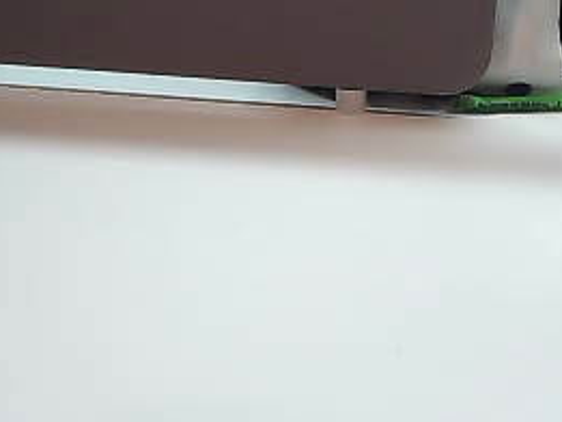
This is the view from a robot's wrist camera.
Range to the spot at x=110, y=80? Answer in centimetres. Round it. The camera is 79 cm from the spot at x=110, y=80.
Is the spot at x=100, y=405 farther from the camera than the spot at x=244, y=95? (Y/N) N
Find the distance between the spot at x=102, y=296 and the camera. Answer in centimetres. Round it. The depth is 50 cm.
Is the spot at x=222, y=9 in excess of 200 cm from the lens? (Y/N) N
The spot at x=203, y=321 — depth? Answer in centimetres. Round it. Maybe 48 cm.
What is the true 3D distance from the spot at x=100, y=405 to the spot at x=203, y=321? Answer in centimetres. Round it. roughly 7 cm
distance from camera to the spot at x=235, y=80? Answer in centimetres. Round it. The spot at x=235, y=80 sits about 78 cm away.
